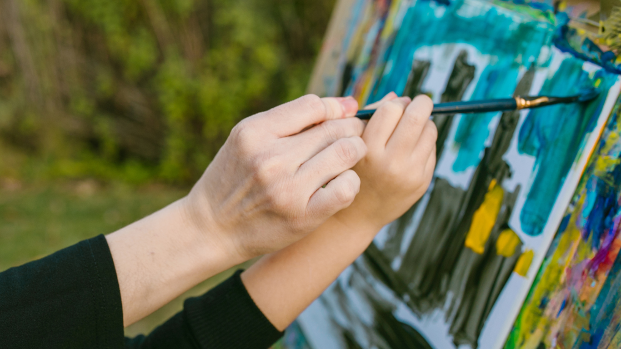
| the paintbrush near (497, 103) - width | 0.8cm |
